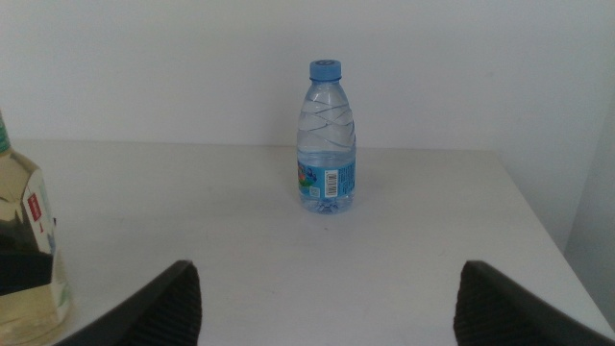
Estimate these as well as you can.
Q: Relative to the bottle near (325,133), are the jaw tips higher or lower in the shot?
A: Lower.
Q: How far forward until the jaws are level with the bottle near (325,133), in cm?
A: 33.9 cm.
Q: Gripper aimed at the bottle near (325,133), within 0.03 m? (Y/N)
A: N.
